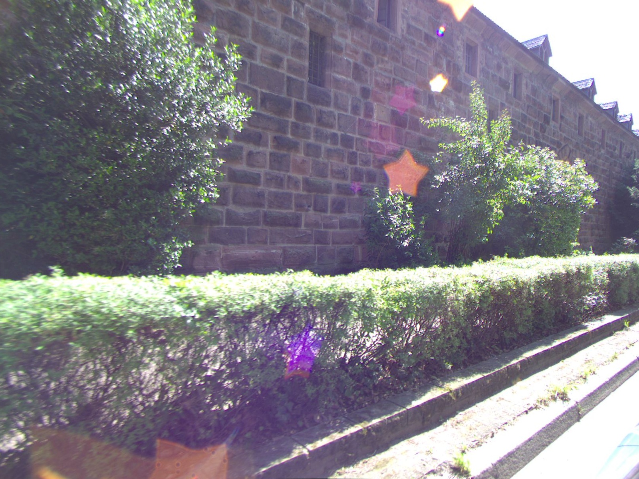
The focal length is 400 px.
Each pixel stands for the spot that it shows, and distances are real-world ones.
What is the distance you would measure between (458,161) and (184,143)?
339 inches

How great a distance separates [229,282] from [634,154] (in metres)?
33.2

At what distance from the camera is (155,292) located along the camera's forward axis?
624 centimetres

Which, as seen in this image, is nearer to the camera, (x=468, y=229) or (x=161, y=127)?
(x=161, y=127)

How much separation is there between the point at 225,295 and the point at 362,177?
463 centimetres

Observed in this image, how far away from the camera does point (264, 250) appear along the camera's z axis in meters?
8.50

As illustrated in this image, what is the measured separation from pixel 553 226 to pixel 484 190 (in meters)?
5.32

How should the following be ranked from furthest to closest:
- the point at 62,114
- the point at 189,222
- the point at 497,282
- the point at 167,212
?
the point at 189,222 > the point at 167,212 > the point at 62,114 > the point at 497,282

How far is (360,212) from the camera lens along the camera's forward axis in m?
10.4

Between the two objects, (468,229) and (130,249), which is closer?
(130,249)

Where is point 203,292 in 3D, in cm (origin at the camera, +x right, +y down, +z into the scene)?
(-224, 99, 767)

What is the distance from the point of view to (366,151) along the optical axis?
34.3 ft

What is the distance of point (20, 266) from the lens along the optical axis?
4.71 metres

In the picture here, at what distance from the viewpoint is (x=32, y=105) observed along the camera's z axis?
4.48 metres

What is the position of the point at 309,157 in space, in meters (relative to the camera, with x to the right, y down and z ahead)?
(-0.23, -1.85, 9.25)

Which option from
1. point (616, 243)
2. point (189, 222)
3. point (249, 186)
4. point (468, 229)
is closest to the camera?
point (189, 222)

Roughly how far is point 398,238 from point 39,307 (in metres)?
7.10

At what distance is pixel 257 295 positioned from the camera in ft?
24.8

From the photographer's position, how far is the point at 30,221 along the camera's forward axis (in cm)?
451

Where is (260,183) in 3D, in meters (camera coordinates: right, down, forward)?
(-1.24, -1.14, 8.40)

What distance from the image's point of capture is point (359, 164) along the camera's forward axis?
10271mm

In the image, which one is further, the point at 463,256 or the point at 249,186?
the point at 463,256

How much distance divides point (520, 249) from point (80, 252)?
13561mm
